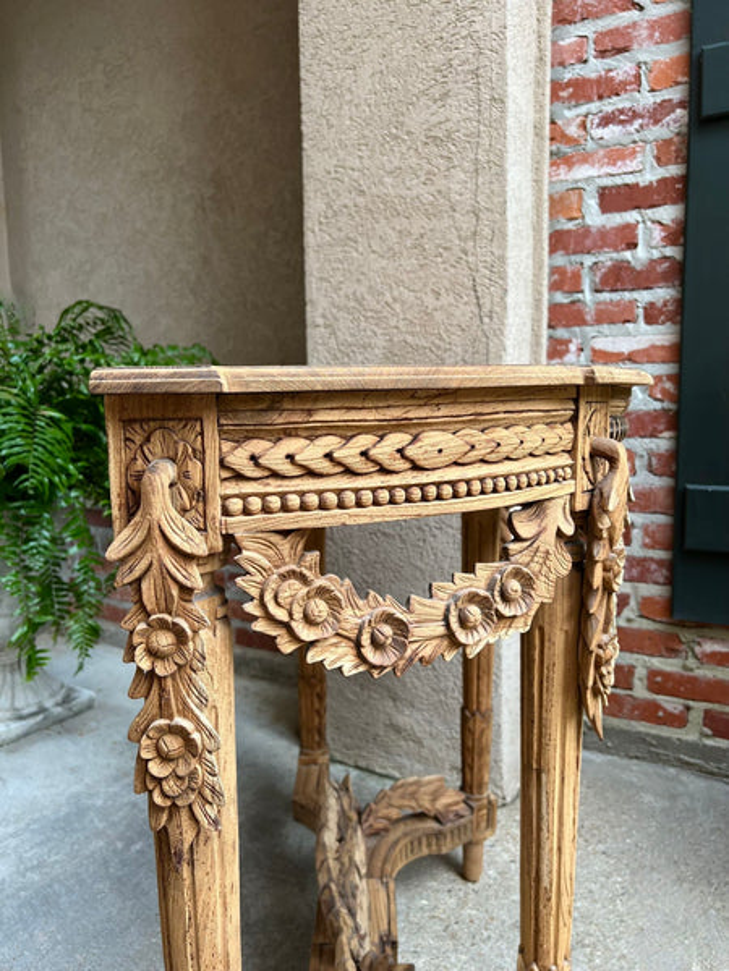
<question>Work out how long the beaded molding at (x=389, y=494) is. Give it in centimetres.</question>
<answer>28.8</answer>
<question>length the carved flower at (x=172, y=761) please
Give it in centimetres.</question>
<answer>6.7</answer>
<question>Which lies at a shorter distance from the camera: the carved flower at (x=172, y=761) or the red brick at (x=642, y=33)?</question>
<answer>carved flower</answer>
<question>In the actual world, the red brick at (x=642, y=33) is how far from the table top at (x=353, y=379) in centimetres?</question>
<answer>114.8</answer>
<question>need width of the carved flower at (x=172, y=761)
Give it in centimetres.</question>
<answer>4.0</answer>
